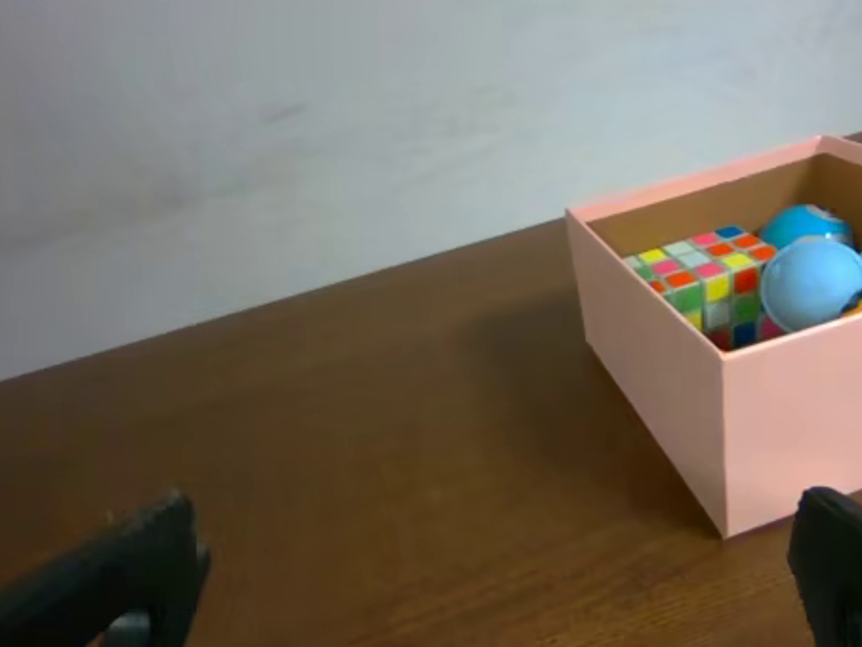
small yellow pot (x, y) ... Not in this picture
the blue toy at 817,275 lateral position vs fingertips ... 16.7 centimetres to the right
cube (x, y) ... 708,275
